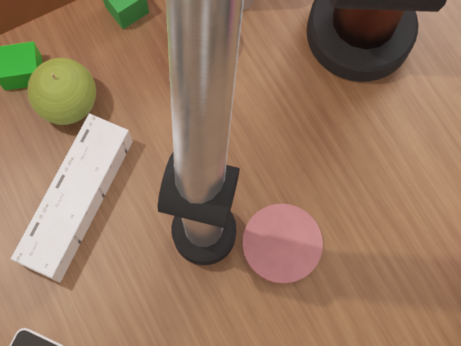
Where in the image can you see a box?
(73,198)

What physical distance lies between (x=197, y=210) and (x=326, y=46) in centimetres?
32.4

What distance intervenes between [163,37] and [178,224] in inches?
9.63

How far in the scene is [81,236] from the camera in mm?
734

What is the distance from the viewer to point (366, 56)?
0.773 metres

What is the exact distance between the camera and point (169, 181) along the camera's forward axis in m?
0.541

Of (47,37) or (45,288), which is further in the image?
(47,37)

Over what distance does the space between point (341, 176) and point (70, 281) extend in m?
0.325

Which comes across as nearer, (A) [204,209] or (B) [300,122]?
(A) [204,209]

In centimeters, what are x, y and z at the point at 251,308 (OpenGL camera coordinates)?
(2.2, -14.6, -72.3)

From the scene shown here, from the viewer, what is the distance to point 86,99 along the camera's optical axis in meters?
0.738

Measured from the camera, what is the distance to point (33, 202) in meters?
0.754

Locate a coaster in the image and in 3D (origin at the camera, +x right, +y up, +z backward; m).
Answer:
(282, 243), at (0.058, -0.078, -0.740)

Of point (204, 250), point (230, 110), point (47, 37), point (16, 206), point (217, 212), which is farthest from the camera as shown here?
point (47, 37)

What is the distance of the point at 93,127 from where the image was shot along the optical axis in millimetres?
739

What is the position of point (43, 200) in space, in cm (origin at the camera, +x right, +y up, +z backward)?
(-20.0, -3.0, -71.4)

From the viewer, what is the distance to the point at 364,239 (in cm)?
74.6

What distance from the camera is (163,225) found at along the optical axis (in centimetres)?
74.8

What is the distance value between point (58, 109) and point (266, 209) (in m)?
0.254
